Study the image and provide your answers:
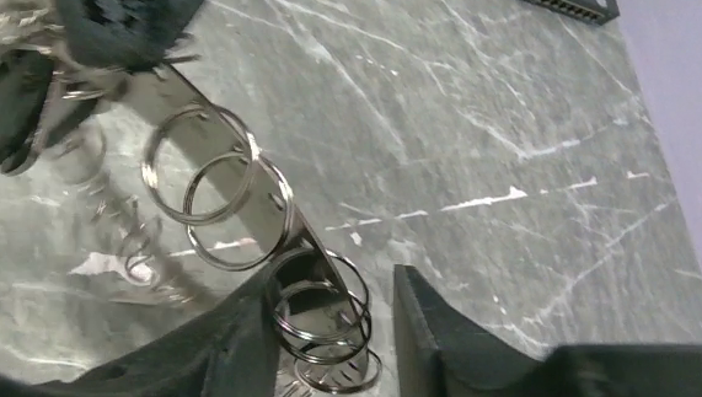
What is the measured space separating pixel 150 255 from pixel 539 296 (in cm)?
28.5

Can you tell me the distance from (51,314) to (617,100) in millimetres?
552

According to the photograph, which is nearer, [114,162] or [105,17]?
[105,17]

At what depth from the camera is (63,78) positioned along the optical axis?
12.0 centimetres

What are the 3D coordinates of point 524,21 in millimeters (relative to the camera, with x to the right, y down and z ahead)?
(161, -164, 494)

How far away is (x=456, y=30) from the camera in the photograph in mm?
429

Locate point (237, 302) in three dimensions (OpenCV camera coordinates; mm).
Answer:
(-23, 21, 110)

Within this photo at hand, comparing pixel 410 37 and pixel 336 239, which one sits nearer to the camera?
pixel 336 239

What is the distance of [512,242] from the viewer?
0.40 m

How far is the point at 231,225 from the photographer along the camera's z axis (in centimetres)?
27.4

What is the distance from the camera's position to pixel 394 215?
339 millimetres

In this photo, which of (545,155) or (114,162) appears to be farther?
(545,155)

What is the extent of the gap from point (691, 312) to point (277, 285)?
21.60 inches

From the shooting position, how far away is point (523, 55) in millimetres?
476

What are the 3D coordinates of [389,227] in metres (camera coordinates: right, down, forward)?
(0.024, 0.019, 0.333)

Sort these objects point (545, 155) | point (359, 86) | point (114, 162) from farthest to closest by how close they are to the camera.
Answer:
point (545, 155)
point (359, 86)
point (114, 162)

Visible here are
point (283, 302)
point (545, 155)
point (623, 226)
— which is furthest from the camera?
point (623, 226)

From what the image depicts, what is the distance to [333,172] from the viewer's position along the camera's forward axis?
0.32 m

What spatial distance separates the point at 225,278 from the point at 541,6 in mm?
422

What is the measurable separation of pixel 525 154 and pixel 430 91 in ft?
0.35

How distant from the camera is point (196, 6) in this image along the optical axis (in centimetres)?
7.8

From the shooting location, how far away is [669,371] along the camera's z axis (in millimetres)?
32

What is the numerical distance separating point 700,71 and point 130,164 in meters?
0.58
